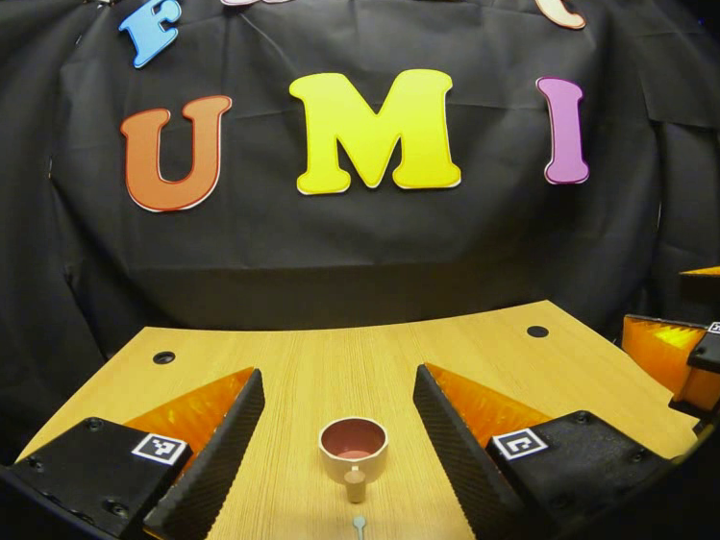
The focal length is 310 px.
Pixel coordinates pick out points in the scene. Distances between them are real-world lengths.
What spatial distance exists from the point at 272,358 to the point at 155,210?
433 mm

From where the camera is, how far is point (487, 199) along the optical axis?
1.963 ft

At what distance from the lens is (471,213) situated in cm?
60.9

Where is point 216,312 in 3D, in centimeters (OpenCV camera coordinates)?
(-32.1, 11.5, 63.6)

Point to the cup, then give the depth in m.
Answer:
(353, 453), 0.310 m

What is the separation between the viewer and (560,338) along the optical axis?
53.6 centimetres

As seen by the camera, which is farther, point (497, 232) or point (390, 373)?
point (497, 232)

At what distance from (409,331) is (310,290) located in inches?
9.05

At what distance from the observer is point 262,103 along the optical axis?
516mm

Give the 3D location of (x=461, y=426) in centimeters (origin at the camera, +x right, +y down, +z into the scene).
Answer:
(3.7, 6.3, 9.2)

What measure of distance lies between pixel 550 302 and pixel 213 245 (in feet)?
2.71

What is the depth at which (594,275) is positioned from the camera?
673 millimetres

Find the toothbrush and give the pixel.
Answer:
(360,525)

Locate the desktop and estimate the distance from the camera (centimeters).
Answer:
(306,355), 55.7 centimeters

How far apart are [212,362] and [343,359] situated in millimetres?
250

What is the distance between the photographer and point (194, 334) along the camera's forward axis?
604 mm

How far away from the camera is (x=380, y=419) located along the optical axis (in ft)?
1.29

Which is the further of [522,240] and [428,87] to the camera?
[522,240]

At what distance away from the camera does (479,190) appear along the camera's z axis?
1.954 ft
